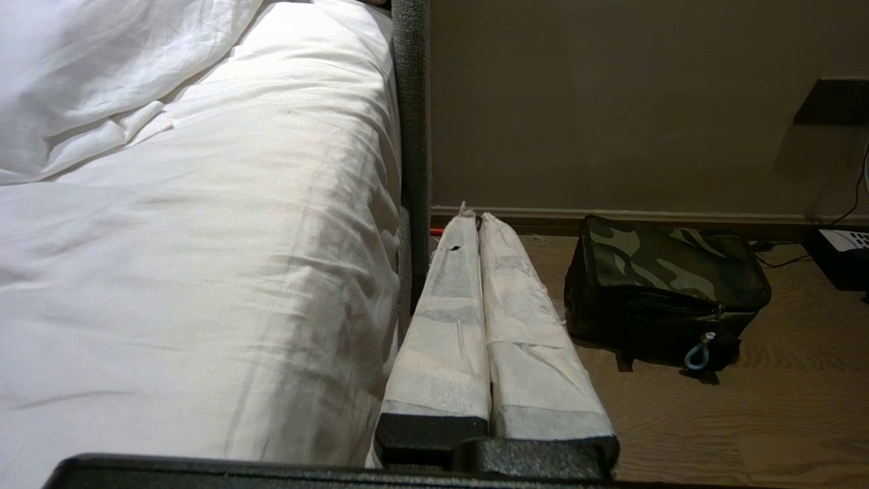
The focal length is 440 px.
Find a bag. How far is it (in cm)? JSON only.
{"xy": [668, 293], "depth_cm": 75.2}
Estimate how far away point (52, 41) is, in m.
0.321
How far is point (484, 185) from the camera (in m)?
1.019
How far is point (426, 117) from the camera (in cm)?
61.7
